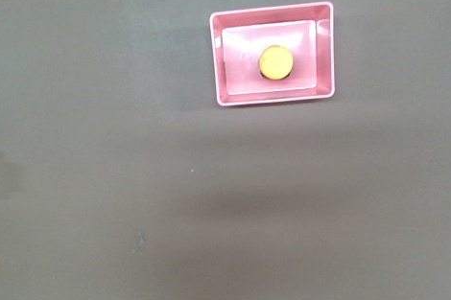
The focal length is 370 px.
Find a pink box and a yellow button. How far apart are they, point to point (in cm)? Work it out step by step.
Pink box: at (301, 28), depth ≈ 49.6 cm
Yellow button: at (276, 58), depth ≈ 43.2 cm
Gap in the image plane ≈ 7.5 cm
Depth gap = 49.6 - 43.2 = 6.4 cm
Total distance = sqrt(gap in the image plane^2 + depth gap^2) = sqrt(7.5^2 + 6.4^2) = 9.9 cm
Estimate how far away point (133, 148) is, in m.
0.552
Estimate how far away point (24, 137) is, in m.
0.554
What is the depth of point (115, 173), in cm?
56.4
